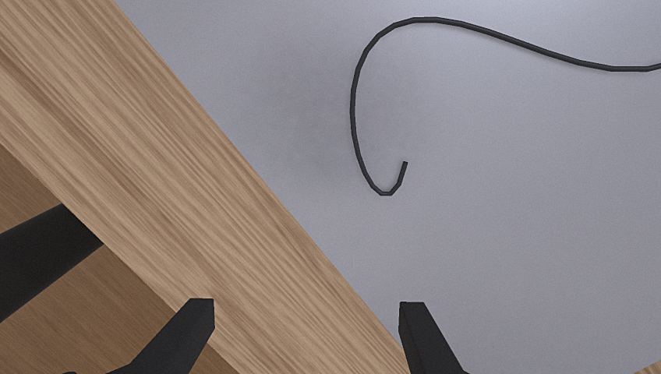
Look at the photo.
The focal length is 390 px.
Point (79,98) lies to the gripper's left.
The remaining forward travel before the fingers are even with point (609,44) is 5.4 in.
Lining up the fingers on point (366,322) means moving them 1.4 in to the right and 3.7 in down.
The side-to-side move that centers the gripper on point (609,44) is 7.5 in to the right.
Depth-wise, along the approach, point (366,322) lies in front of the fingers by 6.6 in.
